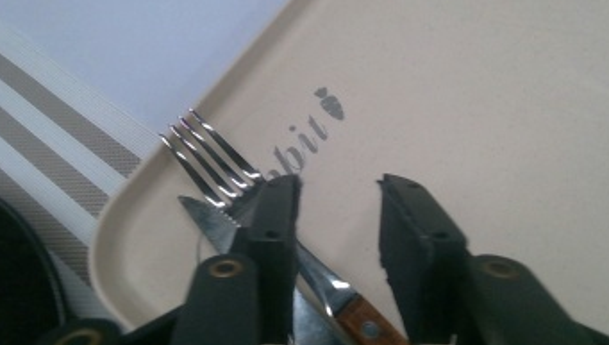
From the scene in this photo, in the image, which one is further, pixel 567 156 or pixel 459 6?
pixel 459 6

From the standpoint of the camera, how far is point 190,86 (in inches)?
7.93

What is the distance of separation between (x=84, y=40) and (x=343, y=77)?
15.1 cm

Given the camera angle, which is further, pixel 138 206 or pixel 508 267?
pixel 138 206

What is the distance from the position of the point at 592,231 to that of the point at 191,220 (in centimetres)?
16.3

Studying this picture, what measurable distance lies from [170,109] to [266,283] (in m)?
0.149

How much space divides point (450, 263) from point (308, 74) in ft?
0.452

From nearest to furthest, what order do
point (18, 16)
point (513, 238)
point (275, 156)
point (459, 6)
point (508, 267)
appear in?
1. point (508, 267)
2. point (513, 238)
3. point (275, 156)
4. point (459, 6)
5. point (18, 16)

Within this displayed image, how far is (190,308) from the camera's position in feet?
0.194

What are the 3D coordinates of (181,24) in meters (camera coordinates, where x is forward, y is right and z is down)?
(0.219, -0.069, -0.083)

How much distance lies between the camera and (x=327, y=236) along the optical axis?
0.161m

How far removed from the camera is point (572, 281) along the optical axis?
0.146 meters

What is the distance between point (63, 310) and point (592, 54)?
0.822 feet

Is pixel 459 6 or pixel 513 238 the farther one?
pixel 459 6

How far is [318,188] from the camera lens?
16.9 centimetres

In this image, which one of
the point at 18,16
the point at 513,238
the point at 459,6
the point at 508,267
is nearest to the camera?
the point at 508,267

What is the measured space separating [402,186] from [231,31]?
0.156 metres

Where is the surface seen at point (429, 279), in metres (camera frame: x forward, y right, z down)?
(0.075, 0.024, 0.021)

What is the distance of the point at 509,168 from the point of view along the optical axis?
6.51 inches

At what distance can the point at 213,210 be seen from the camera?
168mm

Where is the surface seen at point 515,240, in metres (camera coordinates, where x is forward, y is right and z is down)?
(0.154, 0.084, 0.027)

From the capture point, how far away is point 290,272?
72 mm

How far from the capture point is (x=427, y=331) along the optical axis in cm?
7.6
